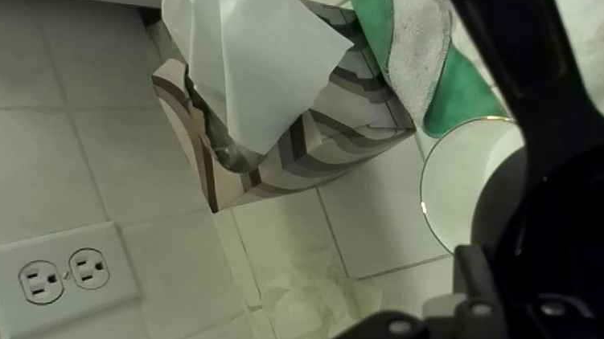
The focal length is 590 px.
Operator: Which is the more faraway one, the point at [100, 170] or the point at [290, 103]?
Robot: the point at [100, 170]
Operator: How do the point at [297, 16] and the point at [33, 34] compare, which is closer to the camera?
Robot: the point at [297, 16]
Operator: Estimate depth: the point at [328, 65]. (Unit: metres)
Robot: 0.362 m
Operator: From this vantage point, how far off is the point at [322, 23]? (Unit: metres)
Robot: 0.340 m
